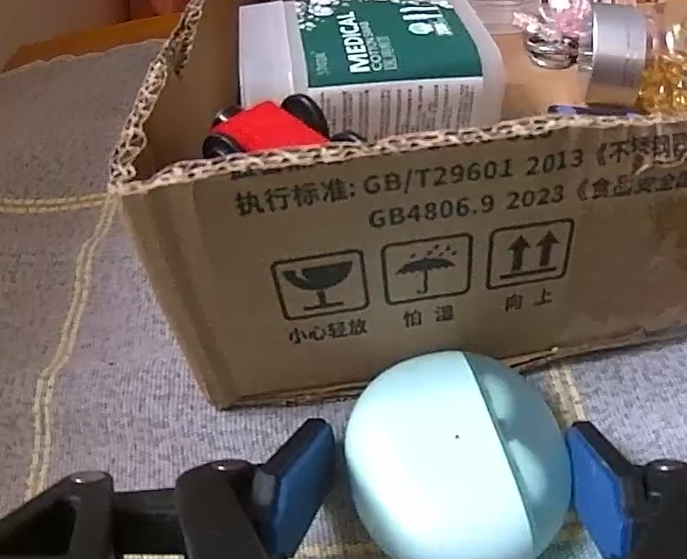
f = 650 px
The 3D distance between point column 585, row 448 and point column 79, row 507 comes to 0.09m.
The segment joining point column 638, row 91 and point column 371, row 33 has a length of 0.10m.
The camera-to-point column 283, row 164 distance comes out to 0.12m.
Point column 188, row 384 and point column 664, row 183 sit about 0.14m from each other.
